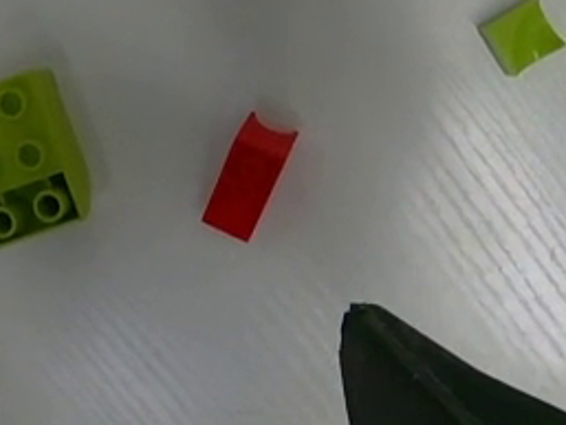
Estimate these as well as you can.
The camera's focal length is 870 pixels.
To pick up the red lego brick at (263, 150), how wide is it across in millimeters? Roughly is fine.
16 millimetres
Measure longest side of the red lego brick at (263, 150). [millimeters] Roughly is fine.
33 millimetres
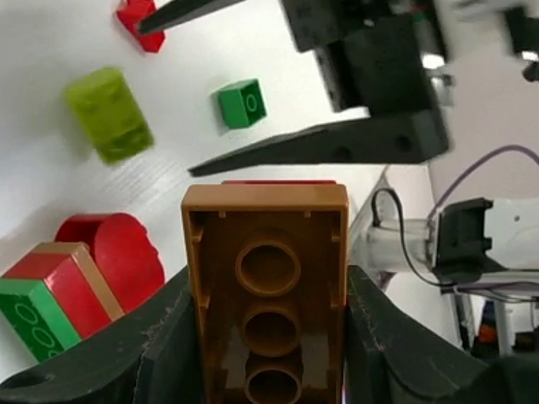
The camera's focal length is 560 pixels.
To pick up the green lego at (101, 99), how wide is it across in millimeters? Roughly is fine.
32 millimetres
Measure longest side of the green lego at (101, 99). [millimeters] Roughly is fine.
50 millimetres
